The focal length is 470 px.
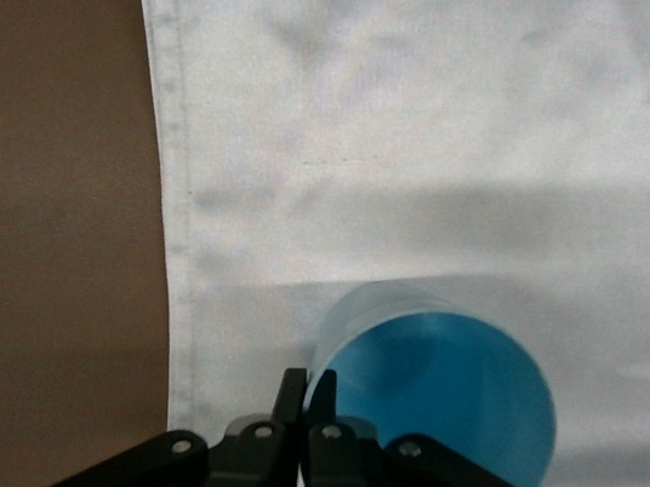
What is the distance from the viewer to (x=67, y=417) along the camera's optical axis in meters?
0.212

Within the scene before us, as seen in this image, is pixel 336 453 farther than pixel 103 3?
No

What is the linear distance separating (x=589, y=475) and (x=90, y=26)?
30.4cm

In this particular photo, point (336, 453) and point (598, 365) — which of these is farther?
point (598, 365)

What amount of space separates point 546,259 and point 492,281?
0.028 m

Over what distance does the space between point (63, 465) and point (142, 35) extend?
19.3 centimetres

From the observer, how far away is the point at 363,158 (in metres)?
0.207

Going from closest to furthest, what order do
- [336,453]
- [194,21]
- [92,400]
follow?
[336,453] → [194,21] → [92,400]

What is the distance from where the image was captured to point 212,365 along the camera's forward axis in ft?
0.686

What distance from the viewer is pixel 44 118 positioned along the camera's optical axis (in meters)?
0.202

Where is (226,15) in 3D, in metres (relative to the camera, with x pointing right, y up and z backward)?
(-0.041, 0.095, -0.193)

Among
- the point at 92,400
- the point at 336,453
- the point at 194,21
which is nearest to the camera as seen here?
the point at 336,453

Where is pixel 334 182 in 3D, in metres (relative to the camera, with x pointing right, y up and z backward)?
(0.004, 0.027, -0.207)

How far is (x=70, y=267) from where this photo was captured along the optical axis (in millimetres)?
207

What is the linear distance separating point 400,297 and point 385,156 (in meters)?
0.063

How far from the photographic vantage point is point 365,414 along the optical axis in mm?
207

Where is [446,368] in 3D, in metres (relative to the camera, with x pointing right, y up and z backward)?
(0.053, -0.054, -0.202)

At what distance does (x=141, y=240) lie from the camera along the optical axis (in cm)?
20.8

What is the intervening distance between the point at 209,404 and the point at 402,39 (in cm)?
18.1

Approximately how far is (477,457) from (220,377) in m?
0.110

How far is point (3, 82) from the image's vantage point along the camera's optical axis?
0.200 m

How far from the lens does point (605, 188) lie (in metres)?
0.215
